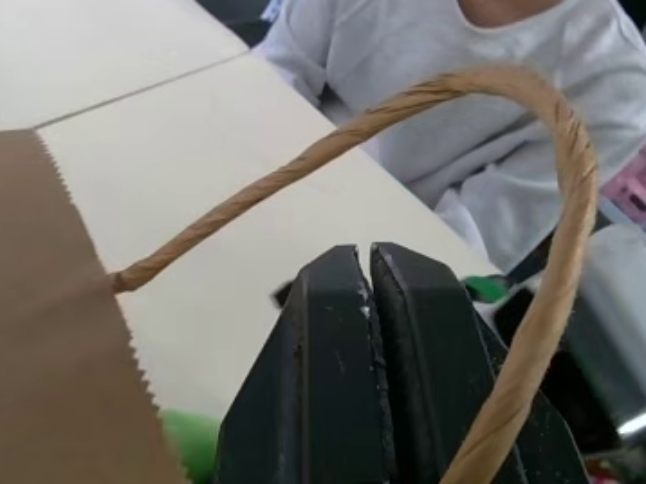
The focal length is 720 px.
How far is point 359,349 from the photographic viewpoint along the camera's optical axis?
0.070 meters

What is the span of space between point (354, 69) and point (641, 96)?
33.2cm

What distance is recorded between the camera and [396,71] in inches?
33.69

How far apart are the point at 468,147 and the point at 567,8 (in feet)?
0.601

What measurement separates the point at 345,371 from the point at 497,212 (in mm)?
764

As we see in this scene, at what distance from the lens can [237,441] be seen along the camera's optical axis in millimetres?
64

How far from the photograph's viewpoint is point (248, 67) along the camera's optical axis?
2.225 feet

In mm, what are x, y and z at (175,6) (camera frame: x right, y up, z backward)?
(-138, 222, -658)

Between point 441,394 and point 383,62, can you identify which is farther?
point 383,62

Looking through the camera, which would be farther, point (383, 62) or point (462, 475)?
point (383, 62)

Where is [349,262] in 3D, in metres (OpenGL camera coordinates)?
(0.003, -0.002, -0.085)

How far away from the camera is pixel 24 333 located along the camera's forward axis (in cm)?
12.4

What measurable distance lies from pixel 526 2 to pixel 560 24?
0.144 ft

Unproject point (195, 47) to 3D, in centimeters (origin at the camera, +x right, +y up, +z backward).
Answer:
(-11.3, 17.2, -62.3)

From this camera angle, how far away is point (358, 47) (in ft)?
2.875

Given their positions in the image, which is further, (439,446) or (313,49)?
(313,49)

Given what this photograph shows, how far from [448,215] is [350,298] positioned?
756mm

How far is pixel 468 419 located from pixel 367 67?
0.852m

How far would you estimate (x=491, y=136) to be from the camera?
2.728 ft

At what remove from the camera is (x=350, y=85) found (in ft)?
2.990

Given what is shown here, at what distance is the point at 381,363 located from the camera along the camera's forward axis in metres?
0.072
